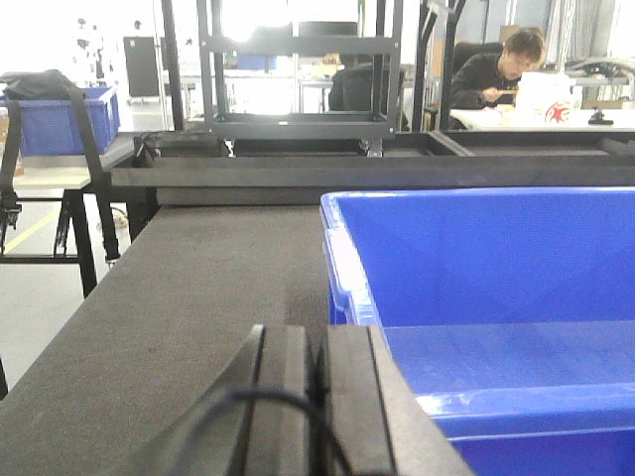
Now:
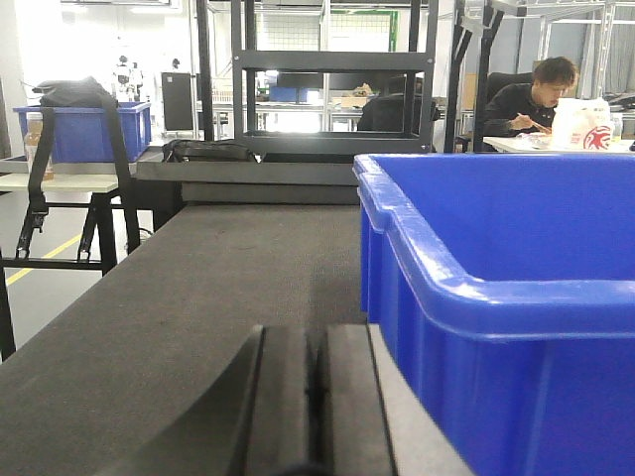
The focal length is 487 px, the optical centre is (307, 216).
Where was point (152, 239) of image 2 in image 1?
[131, 251]
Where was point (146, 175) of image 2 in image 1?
[120, 180]
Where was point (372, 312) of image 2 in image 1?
hidden
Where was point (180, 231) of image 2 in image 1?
[158, 239]
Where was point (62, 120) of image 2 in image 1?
[28, 114]
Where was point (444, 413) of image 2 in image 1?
out of view
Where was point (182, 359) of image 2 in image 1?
[171, 389]
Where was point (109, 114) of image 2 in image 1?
[76, 106]
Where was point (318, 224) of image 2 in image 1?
[291, 227]
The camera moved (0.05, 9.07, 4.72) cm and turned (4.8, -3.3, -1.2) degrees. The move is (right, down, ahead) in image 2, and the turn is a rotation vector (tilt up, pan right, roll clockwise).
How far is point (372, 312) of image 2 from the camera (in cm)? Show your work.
In image 1: hidden, so can't triangulate
Depth by eye ≈ 42.8 cm
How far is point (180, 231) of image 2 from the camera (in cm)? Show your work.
In image 1: (158, 239)
Lens distortion: small
Without the rotation = (158, 239) rotated by (-4.8, 3.3, 1.2) degrees = (186, 277)
Disparity in y = 277 - 231 = 46 px
Pixels from centre = 277 - 216 = 61 px
Depth = (focal length · move down - pixels from centre · move ahead) / disparity = (487 · 9.07 - 61 · 4.72) / 46 = (4417.09 - 287.92) / 46 = 4129.17 / 46 = 89.8 cm
